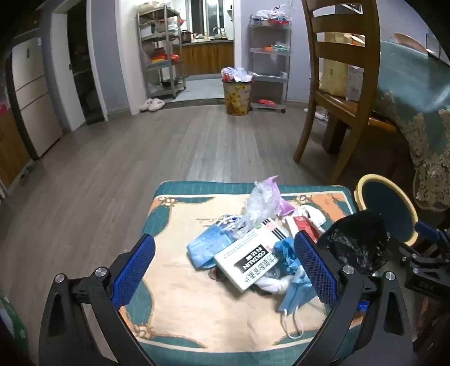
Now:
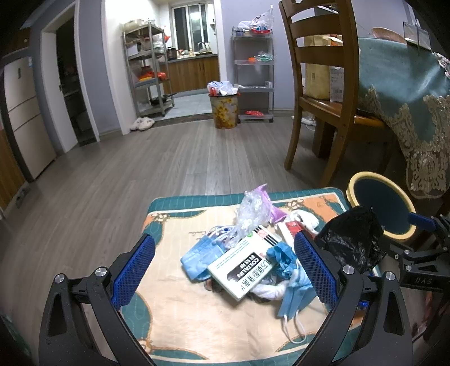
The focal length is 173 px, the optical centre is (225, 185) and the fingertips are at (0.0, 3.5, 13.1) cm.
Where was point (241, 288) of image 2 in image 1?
[246, 280]
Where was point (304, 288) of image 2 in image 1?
[307, 285]
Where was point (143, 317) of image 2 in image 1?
[144, 302]
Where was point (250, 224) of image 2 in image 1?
[259, 215]
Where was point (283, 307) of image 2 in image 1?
[285, 301]
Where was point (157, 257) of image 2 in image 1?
[162, 242]
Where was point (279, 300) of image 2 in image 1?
[282, 294]
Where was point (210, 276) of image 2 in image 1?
[215, 265]
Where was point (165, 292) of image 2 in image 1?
[169, 278]
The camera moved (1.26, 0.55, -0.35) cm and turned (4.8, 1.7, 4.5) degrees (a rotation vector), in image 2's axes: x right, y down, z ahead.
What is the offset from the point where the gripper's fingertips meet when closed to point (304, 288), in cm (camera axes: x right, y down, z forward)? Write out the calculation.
Same point in image 1: (307, 285)
Lens distortion: too large to triangulate
Depth by eye ~ 17.8 cm
Right of the camera ~ 10.1 cm
Down from the camera ~ 13.2 cm
From the fingertips = (right, down, depth) - fingertips = (10.1, 13.2, 17.8) - (0.0, 3.5, 13.1) = (10.1, 9.7, 4.7) cm
If I closed now, would that point be between the fingertips? no
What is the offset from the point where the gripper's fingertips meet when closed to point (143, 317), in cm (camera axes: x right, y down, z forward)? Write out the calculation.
Same point in image 1: (144, 302)
Lens distortion: too large to triangulate
Depth by eye ~ 20.5 cm
Right of the camera ~ -14.1 cm
Down from the camera ~ 22.3 cm
From the fingertips = (right, down, depth) - fingertips = (-14.1, 22.3, 20.5) - (0.0, 3.5, 13.1) = (-14.1, 18.8, 7.4) cm
If I closed now, would that point be between the fingertips? no
